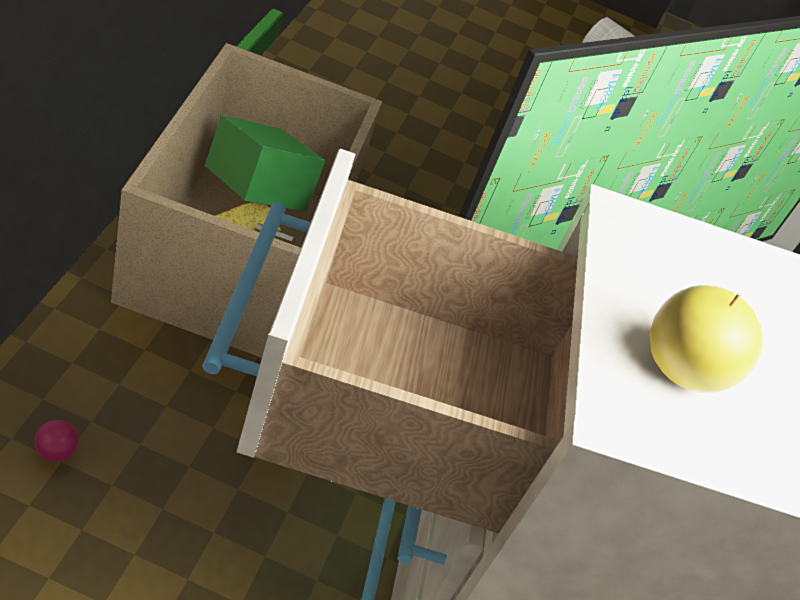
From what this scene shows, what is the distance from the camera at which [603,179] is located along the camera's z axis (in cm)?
97.4

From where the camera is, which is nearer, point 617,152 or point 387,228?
point 387,228

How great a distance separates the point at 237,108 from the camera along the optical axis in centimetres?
127.0

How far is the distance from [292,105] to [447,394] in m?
0.606

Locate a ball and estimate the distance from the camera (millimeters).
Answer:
[56,440], 954 millimeters

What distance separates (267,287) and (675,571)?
55.6 cm

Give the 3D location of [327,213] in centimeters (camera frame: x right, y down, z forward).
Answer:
(-4.8, -5.7, 66.8)

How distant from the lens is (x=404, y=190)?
4.578 feet

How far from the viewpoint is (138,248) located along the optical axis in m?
1.060

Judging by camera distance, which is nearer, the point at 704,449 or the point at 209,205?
the point at 704,449

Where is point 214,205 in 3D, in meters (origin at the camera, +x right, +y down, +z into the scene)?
(-0.232, -0.118, 1.271)

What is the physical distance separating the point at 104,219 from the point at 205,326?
4.291 ft

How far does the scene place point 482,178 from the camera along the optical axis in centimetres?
86.5

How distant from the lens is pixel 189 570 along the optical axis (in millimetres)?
942

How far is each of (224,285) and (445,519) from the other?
38.9 centimetres

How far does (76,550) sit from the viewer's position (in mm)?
926

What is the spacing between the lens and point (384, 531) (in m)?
0.924

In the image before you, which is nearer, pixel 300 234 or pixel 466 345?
pixel 466 345
